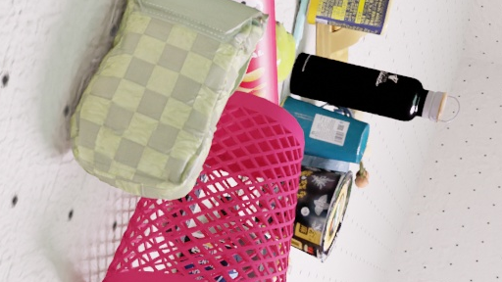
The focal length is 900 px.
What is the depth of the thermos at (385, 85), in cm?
124.2
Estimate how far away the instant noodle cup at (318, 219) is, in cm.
128.2
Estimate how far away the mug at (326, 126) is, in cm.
125.3
